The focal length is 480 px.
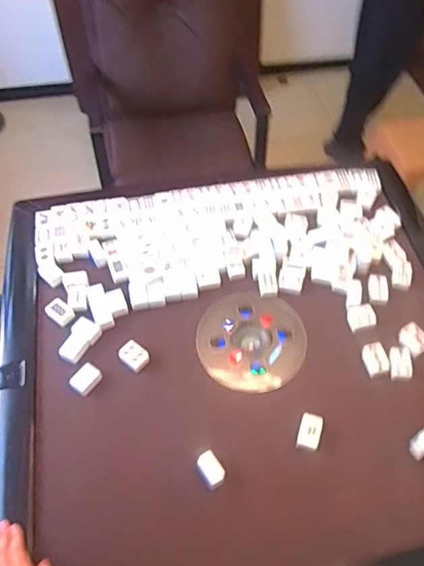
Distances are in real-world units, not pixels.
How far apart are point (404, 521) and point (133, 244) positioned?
2.455 ft

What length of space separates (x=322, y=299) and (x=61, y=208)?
2.100ft

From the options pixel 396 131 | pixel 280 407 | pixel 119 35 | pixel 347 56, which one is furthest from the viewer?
pixel 347 56

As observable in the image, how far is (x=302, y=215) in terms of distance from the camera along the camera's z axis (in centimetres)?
113.0

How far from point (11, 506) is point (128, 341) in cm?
34.4

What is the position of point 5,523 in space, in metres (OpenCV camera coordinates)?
(-0.328, 0.385, 0.749)

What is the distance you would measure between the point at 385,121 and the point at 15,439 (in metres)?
1.885

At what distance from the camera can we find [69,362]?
917 millimetres

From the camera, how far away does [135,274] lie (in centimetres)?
102.6

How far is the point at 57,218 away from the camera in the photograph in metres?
1.133

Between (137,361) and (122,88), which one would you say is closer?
(137,361)

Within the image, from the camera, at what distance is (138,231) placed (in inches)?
43.40

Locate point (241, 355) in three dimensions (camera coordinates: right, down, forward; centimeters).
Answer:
(5.9, 14.5, 93.7)

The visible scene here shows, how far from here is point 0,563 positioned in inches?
27.41

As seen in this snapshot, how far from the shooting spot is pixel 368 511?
74.2cm

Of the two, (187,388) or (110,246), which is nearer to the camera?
(187,388)

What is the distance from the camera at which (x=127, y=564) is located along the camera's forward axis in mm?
731

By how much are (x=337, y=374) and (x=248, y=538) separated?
33.7 cm

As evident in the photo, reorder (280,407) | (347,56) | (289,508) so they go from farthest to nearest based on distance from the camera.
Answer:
(347,56) > (280,407) > (289,508)

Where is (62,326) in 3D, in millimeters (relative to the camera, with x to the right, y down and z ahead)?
(-298, 91, 967)

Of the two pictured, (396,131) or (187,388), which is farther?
(396,131)

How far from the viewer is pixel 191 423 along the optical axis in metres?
0.876

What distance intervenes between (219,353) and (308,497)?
1.012 ft
